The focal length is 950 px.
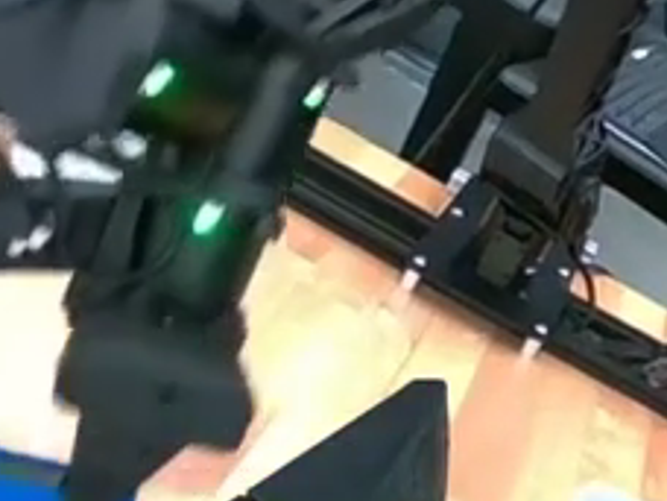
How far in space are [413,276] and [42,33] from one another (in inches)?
18.01

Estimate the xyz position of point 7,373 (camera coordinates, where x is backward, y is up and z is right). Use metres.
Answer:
(-0.537, -0.064, -0.165)

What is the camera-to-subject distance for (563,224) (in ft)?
2.287

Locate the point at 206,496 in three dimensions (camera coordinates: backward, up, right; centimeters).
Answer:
(-51.3, -12.7, -6.3)

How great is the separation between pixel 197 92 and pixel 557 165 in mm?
391

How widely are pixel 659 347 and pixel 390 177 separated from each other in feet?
0.946

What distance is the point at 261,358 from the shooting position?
2.021ft

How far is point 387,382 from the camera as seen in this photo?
640 millimetres

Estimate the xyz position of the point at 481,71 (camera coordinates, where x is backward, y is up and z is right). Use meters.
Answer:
(-1.107, 0.210, 0.176)

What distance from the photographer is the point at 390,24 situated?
0.359 meters

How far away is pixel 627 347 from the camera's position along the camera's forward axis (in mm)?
758

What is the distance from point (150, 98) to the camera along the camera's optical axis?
1.054 ft

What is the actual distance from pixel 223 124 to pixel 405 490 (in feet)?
0.878

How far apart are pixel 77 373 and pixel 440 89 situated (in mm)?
872

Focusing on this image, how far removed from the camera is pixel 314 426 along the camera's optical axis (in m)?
0.581

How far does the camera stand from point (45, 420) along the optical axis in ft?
1.700

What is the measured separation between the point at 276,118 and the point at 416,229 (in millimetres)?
453

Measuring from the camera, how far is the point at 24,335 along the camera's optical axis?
1.847 ft
